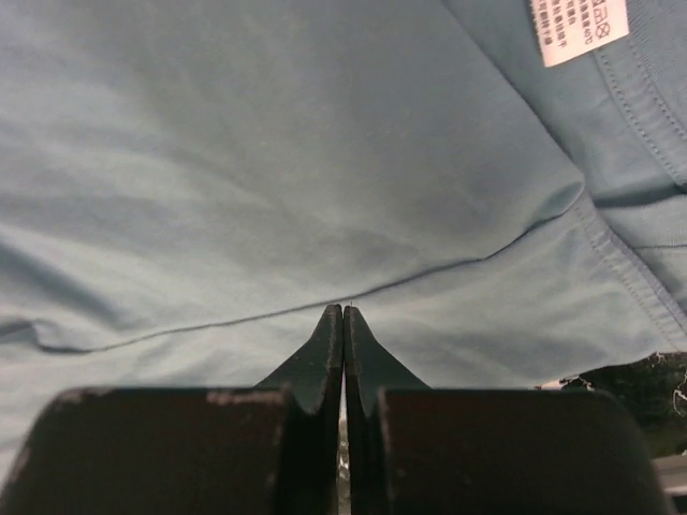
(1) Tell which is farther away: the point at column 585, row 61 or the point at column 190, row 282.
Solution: point at column 190, row 282
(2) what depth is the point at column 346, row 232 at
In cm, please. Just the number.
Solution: 16.2
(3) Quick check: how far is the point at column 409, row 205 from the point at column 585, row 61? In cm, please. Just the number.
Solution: 6.8
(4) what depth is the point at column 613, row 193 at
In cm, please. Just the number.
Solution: 14.7
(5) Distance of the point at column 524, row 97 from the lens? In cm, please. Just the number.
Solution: 13.0
